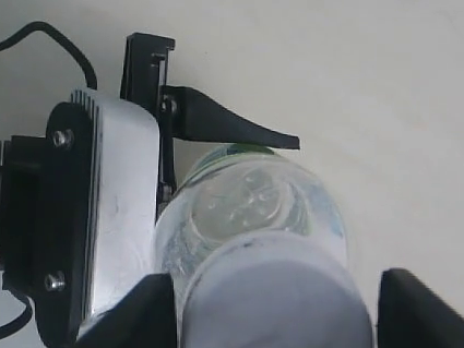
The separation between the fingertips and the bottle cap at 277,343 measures 1.9 centimeters.
